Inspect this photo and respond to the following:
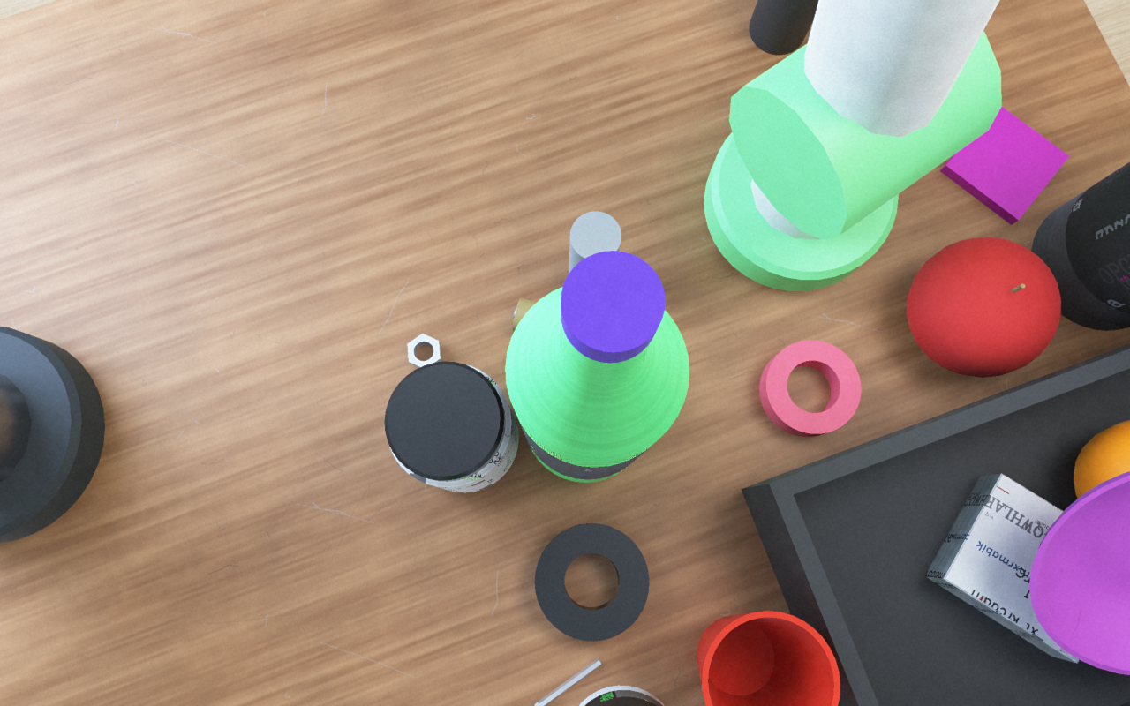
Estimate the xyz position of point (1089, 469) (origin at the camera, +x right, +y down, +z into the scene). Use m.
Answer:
(0.294, 0.065, 0.500)

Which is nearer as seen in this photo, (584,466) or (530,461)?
(584,466)

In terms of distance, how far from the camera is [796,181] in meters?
0.440

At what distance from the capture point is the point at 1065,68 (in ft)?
1.956

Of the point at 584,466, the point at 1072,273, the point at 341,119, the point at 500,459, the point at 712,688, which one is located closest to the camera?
the point at 584,466

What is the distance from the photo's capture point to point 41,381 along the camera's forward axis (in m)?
0.519

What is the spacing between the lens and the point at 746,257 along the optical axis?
0.539 metres

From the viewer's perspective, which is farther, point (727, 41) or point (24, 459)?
point (727, 41)

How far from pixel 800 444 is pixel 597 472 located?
169 mm

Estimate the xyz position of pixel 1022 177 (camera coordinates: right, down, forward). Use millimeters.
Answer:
(293, -112, 571)

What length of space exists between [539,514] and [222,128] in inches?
12.85

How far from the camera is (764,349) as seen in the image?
0.560 metres

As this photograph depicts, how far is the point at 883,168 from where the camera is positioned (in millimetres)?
411

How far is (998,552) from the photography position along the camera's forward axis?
0.506 m

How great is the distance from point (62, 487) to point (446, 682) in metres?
0.248

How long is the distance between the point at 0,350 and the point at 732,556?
44.9cm

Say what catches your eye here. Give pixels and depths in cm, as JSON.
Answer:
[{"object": "cup", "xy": [766, 663], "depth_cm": 52.0}, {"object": "tile", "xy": [1005, 166], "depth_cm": 57.3}]

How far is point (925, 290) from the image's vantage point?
1.685 feet
